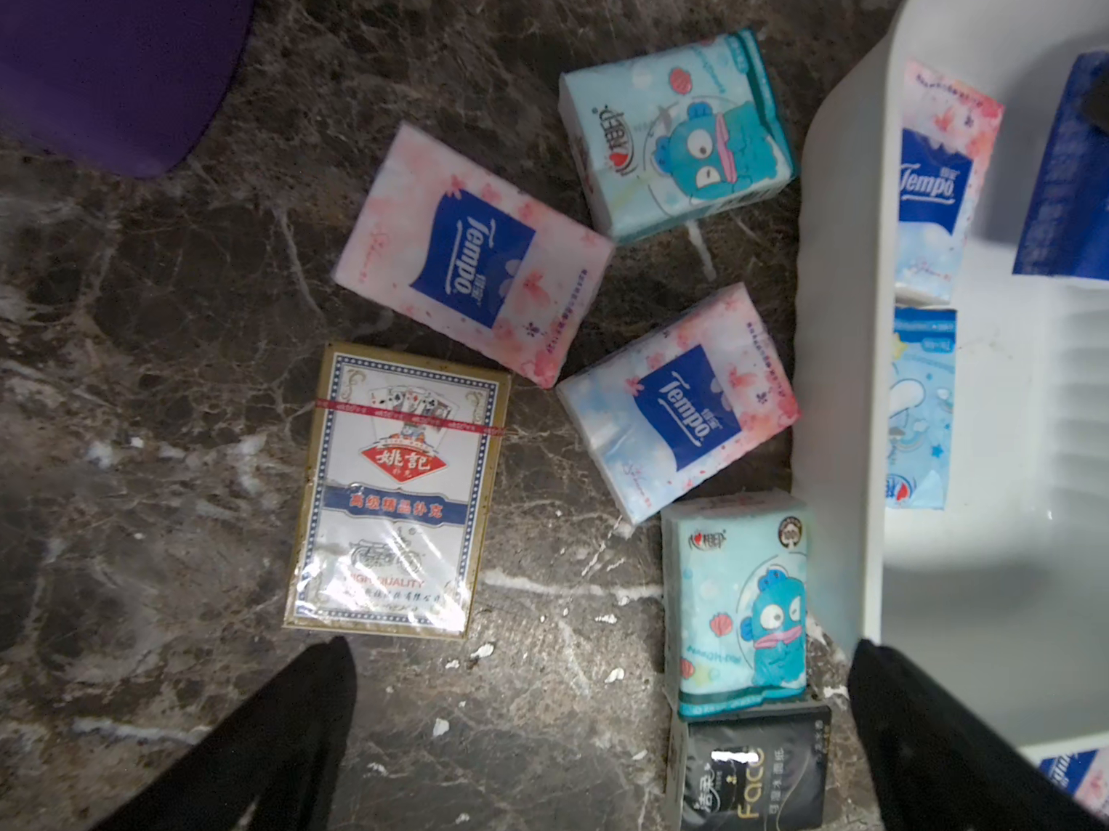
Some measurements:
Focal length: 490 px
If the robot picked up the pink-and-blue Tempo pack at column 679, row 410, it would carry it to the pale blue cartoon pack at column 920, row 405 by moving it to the right in the frame.
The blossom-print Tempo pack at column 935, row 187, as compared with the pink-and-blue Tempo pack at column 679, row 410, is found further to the right in the image.
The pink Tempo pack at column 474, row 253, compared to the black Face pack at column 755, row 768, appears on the left side in the image.
